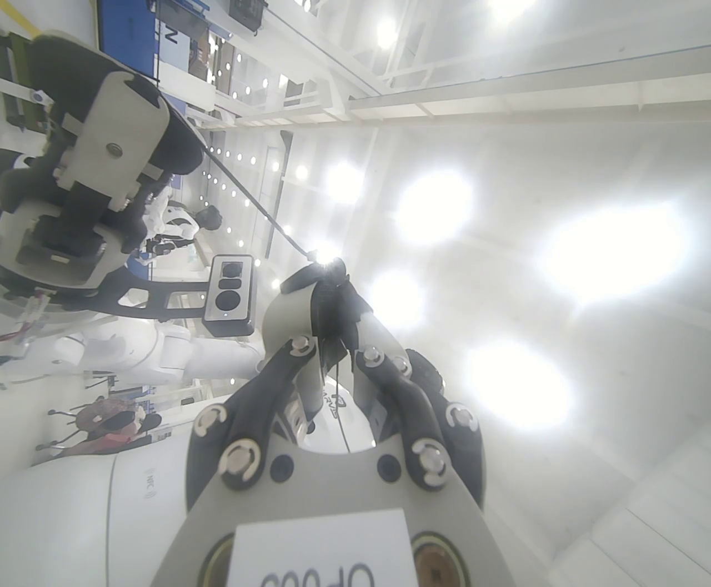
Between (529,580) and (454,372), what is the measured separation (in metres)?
1.663

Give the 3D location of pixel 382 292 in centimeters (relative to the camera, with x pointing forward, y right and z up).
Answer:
(335.1, 55.6, -0.5)

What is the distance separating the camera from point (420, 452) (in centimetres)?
6.4

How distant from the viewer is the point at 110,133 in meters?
0.105

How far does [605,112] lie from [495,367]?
200.8cm

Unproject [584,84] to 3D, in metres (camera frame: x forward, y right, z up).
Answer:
(1.502, 1.468, 1.255)

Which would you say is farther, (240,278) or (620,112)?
(620,112)

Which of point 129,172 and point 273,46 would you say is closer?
point 129,172

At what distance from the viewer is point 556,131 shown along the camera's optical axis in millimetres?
2023

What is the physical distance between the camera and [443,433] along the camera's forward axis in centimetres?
7.5

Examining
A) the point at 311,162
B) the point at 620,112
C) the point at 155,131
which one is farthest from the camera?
the point at 311,162

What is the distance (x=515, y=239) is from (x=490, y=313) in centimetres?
72.9

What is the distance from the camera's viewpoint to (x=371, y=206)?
349.4cm

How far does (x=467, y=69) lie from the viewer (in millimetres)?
2447

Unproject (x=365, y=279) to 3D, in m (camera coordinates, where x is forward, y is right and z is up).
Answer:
(3.721, 0.349, 0.179)

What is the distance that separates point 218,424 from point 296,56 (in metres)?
3.587

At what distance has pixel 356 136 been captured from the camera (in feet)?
12.180

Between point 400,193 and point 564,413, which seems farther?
point 400,193

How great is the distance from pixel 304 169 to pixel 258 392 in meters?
5.698

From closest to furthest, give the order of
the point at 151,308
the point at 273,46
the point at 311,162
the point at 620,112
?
the point at 151,308, the point at 620,112, the point at 273,46, the point at 311,162

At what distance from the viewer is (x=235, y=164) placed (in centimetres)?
679.7

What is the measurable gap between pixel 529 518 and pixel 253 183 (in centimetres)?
748.2

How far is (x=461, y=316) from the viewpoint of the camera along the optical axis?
106.58 inches
